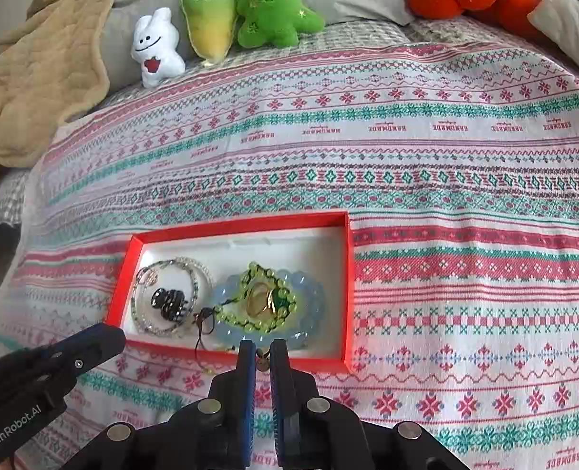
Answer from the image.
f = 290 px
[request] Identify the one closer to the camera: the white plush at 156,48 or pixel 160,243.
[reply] Pixel 160,243.
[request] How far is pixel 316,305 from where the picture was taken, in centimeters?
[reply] Around 17.3 cm.
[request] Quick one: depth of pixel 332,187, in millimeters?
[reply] Around 261 mm.
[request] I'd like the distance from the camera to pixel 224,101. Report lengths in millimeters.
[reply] Around 366 mm.
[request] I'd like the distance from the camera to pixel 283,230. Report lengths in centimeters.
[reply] Around 20.4 cm.
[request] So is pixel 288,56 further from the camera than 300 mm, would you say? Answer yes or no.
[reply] Yes.
